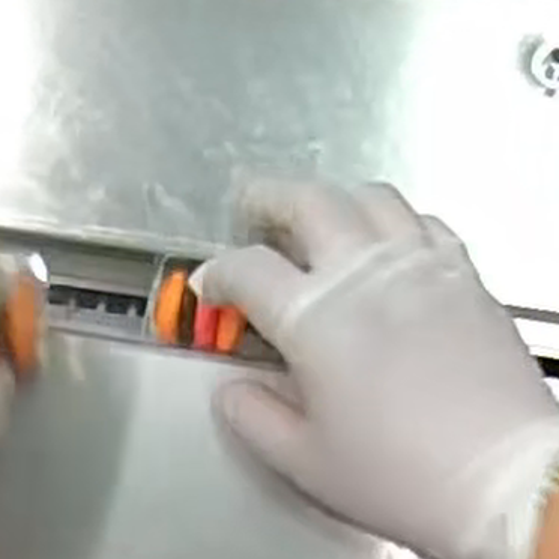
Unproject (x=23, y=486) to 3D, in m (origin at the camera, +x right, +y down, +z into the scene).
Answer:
(-0.093, 0.075, 0.435)

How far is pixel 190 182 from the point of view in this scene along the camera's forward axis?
1.503ft

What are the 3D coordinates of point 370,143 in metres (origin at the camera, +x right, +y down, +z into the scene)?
(0.035, -0.052, 0.463)

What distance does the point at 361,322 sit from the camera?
362 mm

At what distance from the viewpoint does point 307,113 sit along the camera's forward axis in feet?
1.523

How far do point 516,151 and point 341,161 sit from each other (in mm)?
67

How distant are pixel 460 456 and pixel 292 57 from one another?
0.186 m

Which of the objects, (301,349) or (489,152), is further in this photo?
(489,152)

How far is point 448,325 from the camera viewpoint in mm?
367

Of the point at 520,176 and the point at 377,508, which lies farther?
the point at 520,176

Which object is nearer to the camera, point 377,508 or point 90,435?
point 377,508

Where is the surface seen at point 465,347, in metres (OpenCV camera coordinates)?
(0.056, 0.021, 0.365)

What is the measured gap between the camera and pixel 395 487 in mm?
353

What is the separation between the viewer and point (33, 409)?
43.8 centimetres

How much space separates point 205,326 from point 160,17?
0.121m

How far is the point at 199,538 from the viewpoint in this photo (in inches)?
17.38

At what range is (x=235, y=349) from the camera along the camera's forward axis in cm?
44.7

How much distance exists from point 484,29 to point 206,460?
19.6 centimetres

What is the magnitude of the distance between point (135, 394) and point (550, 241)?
6.56 inches

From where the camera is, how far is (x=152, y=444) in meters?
0.438

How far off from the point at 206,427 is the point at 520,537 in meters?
0.142
